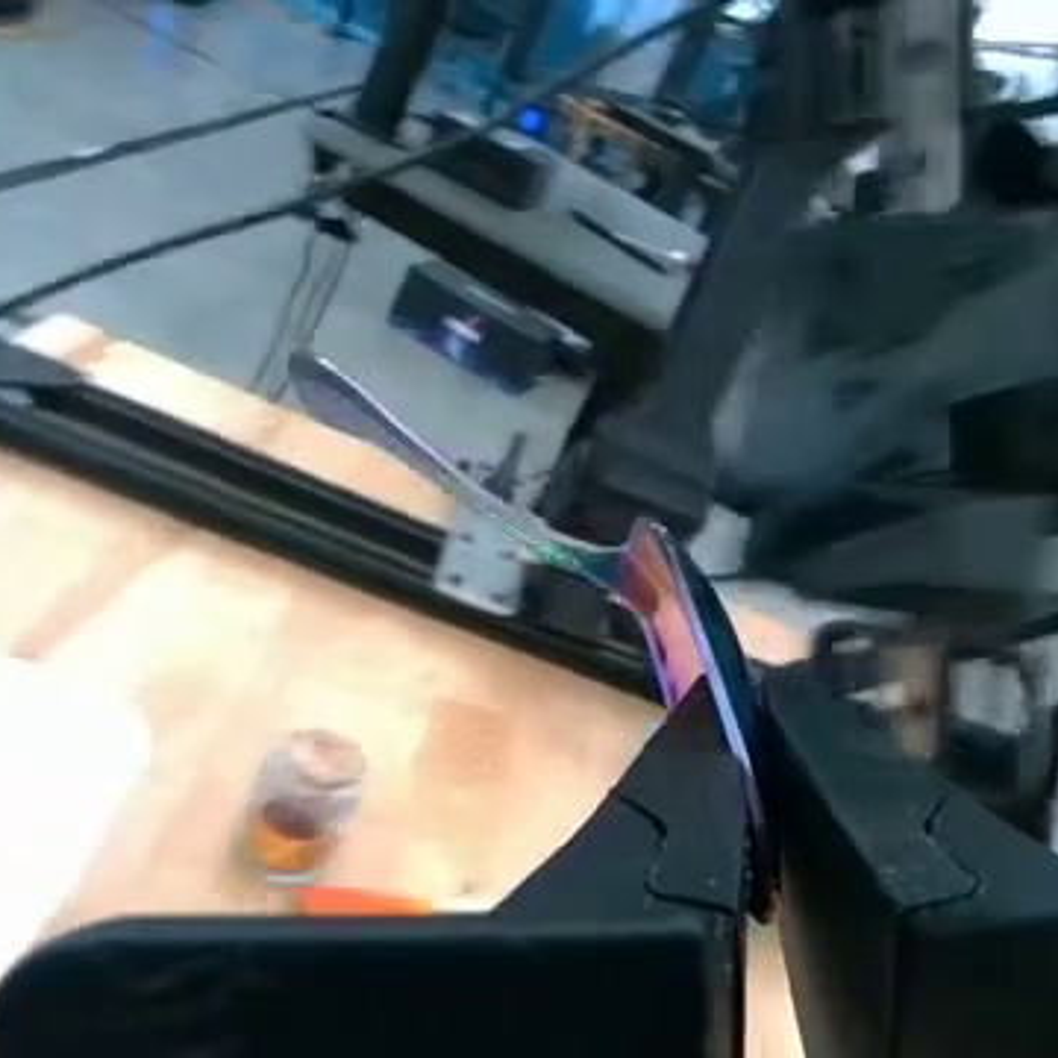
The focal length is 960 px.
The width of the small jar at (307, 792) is 37 millimetres.
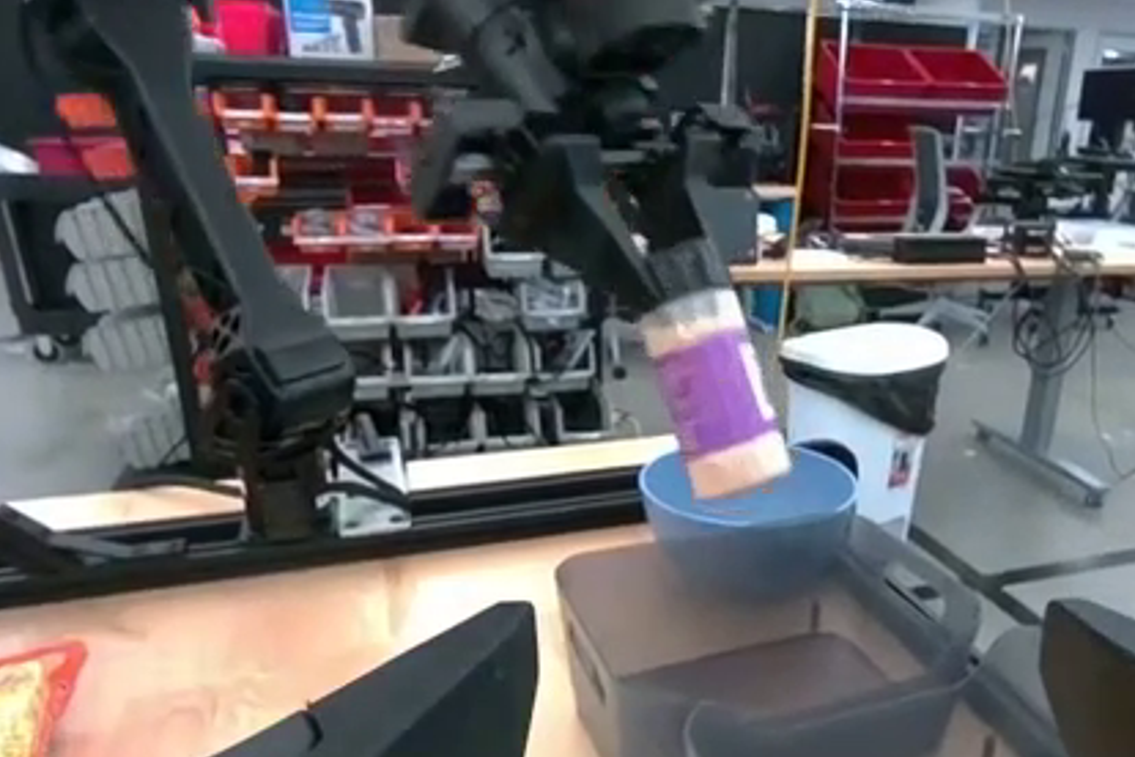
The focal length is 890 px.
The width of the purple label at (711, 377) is 42 millimetres.
